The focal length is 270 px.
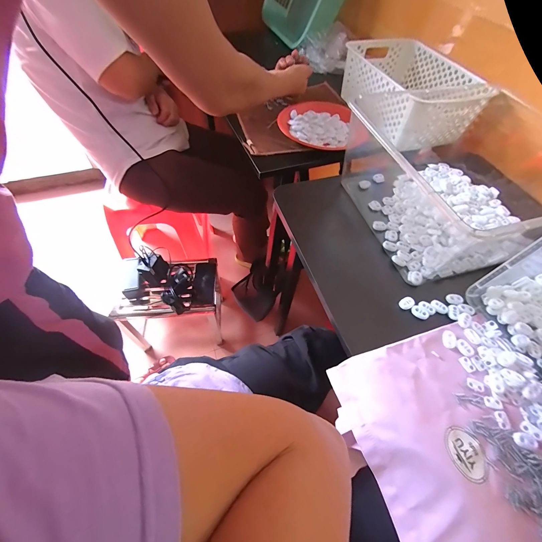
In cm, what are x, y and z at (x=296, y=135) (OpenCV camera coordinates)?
(5.7, -29.7, 58.5)

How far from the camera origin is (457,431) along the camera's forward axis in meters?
0.29

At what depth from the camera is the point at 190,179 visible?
0.80m

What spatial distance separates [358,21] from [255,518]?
3.869ft

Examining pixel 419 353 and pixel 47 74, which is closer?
pixel 419 353

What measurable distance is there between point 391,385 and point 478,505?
0.383 ft

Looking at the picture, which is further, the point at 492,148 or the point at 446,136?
the point at 446,136

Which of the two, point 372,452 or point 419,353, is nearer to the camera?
point 372,452

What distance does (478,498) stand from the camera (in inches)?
9.84

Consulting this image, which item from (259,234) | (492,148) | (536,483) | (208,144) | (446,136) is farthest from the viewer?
(259,234)

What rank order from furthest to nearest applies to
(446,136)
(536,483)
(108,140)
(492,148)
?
(108,140) → (446,136) → (492,148) → (536,483)

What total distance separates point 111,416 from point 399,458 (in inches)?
11.11

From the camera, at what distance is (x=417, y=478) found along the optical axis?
26.4 centimetres

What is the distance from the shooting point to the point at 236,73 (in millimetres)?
355

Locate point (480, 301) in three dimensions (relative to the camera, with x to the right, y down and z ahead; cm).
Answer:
(29.2, 4.3, 37.3)

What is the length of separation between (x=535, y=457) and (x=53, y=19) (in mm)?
943

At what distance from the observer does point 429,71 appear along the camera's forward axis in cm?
66.1

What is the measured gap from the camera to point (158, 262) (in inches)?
32.87

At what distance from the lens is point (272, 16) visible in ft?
3.53

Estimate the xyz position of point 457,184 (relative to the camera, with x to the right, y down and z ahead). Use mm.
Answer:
(352, -162, 504)

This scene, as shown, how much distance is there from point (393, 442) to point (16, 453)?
0.30 metres

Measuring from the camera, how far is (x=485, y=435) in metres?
0.29

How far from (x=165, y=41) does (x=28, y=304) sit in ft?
1.03
